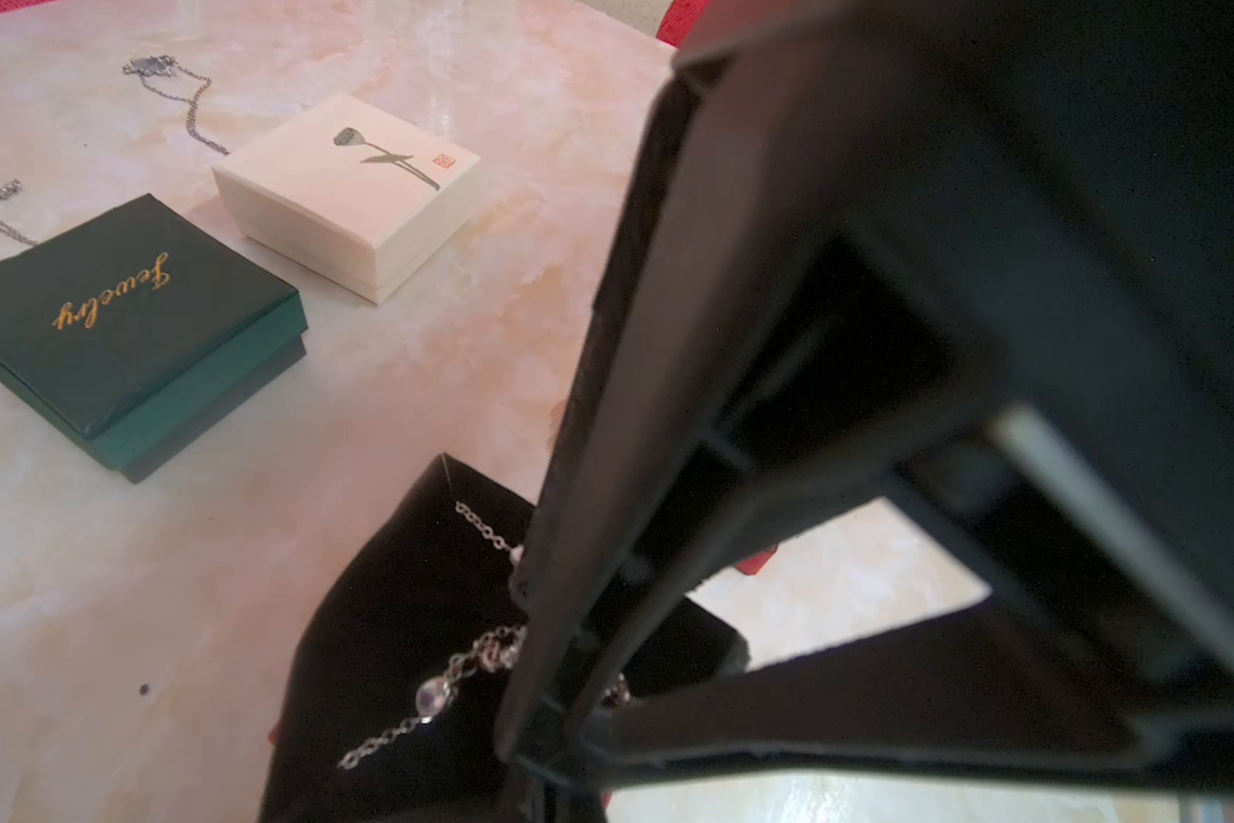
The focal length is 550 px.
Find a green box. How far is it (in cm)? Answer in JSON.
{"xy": [113, 332], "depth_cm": 18.9}
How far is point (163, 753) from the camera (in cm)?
15.7
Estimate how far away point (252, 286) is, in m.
0.209
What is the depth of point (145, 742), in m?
0.158
